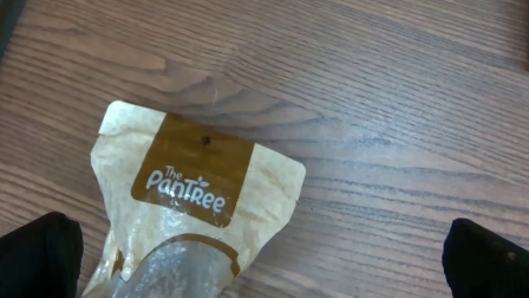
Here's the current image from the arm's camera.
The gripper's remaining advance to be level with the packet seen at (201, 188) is 13.0 cm.
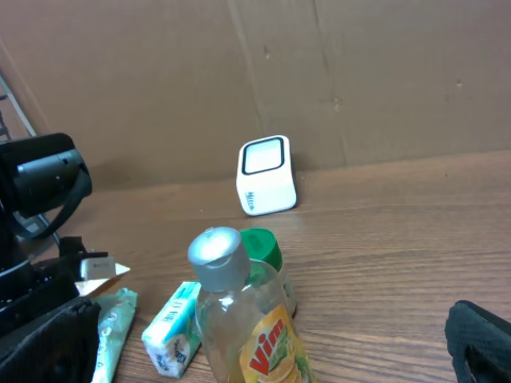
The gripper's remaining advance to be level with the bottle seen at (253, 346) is 7.0 cm.
